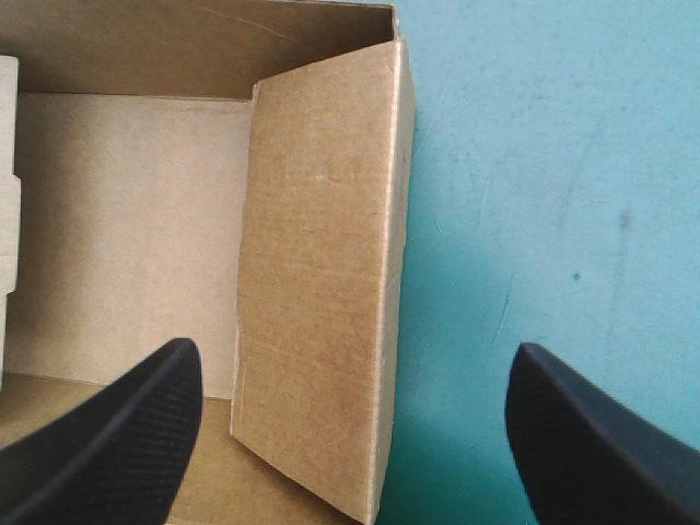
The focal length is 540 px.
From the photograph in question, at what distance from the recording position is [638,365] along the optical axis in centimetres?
28.0

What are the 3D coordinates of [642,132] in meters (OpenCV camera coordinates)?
(0.152, -0.054, 0.282)

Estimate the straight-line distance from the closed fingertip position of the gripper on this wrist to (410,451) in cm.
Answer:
19.9

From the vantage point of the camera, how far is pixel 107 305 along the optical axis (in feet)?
1.081

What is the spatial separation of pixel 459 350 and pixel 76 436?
0.788 feet

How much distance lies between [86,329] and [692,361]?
13.31 inches

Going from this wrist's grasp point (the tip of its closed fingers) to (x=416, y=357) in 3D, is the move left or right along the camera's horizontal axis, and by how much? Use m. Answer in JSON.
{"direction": "right", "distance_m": 0.036}

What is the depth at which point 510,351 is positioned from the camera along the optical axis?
0.954ft

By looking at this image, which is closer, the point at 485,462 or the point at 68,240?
the point at 485,462

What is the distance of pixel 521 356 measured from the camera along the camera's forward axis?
0.114 m

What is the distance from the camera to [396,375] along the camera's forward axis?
301 mm

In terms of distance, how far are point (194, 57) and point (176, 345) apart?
0.187m

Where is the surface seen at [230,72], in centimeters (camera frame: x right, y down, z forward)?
(-6.0, -8.4, 27.7)

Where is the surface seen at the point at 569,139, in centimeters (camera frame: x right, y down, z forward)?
(11.7, -5.2, 28.8)

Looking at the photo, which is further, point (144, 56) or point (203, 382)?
point (203, 382)

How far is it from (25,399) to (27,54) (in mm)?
185

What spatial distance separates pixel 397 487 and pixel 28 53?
0.296 metres

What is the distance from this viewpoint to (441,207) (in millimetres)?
298

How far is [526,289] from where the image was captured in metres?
0.290

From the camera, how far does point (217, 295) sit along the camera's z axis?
1.045 ft

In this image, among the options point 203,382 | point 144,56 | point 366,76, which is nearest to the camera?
point 366,76

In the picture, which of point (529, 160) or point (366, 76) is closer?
point (366, 76)

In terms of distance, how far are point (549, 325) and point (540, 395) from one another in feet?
0.651

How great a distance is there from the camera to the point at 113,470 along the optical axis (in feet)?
0.268

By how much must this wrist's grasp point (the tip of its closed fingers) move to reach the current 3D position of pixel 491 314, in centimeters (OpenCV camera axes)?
(7.6, 1.0, 17.1)

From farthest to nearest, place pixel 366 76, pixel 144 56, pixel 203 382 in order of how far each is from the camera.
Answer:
pixel 203 382
pixel 144 56
pixel 366 76

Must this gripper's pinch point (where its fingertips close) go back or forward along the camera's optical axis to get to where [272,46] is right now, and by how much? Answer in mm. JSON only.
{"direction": "forward", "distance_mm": 119}
